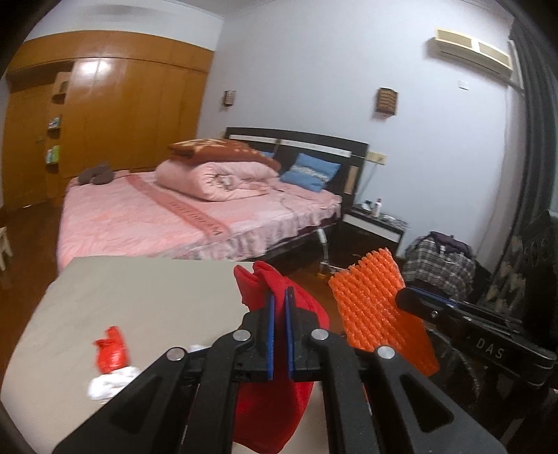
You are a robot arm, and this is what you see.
Pick the nearer of the spot at pixel (316, 199) and the beige table seen at (140, 300).
Answer:
the beige table seen at (140, 300)
Pick the nearer of the plaid bag seen at (439, 262) and the spot at pixel (309, 78).
Answer:
the plaid bag seen at (439, 262)
Pick the nearer of the spot at pixel (218, 138) and the spot at pixel (250, 106).
Answer:
the spot at pixel (250, 106)
